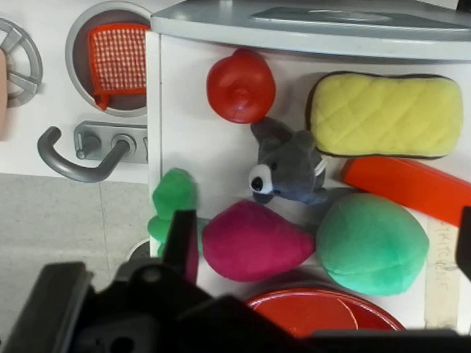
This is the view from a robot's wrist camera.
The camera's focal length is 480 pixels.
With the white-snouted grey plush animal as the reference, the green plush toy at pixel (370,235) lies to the right in the picture.
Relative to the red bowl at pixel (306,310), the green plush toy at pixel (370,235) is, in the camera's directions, 0.03 m to the right, 0.07 m up and 0.09 m back.
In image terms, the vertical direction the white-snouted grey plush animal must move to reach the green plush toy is down.
